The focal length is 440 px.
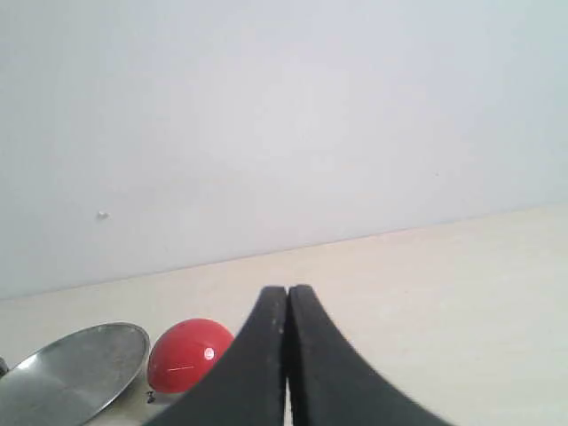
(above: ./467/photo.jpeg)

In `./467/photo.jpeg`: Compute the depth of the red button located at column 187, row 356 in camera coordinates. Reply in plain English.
The camera is separated from the red button located at column 187, row 356 by 16.1 inches.
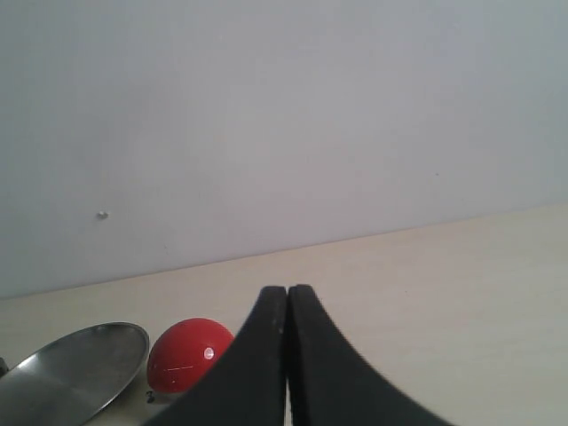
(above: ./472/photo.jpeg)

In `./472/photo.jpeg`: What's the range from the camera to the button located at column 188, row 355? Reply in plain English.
From where the picture was taken, the button located at column 188, row 355 is about 16.1 inches away.
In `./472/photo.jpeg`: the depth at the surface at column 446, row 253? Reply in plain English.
The surface at column 446, row 253 is at a depth of 22.8 inches.
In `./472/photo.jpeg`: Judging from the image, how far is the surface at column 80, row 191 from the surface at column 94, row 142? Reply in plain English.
Straight-line distance, the surface at column 80, row 191 to the surface at column 94, row 142: 3.6 inches.
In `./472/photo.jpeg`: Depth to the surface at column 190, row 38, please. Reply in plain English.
The camera sees the surface at column 190, row 38 at a depth of 23.6 inches.
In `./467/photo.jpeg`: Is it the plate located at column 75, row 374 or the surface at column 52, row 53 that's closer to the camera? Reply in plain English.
For the plate located at column 75, row 374 versus the surface at column 52, row 53, closer to the camera is the plate located at column 75, row 374.
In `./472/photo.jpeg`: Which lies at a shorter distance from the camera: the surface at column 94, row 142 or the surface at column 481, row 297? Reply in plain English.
Of the surface at column 94, row 142 and the surface at column 481, row 297, the lower depth value goes to the surface at column 481, row 297.
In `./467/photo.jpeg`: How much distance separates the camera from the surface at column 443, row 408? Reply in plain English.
The surface at column 443, row 408 has a depth from the camera of 14.1 inches.
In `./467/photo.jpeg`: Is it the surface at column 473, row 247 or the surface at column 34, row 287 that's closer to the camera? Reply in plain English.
Measured from the camera, the closer of the surface at column 473, row 247 and the surface at column 34, row 287 is the surface at column 473, row 247.
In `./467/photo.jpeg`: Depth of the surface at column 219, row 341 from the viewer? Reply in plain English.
The z-distance from the camera to the surface at column 219, row 341 is 16.7 inches.
